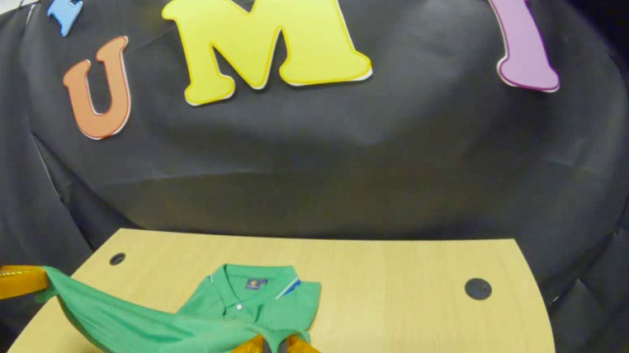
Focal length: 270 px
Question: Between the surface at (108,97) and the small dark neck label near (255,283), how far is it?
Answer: 59.7 centimetres

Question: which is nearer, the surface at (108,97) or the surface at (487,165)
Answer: the surface at (487,165)

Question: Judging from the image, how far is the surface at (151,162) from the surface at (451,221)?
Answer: 66.7 centimetres

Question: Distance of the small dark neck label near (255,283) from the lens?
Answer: 44.2 centimetres

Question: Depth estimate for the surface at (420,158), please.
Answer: 42.4 centimetres

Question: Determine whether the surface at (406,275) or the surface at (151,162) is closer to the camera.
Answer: the surface at (406,275)

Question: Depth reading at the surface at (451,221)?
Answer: 47.7 centimetres

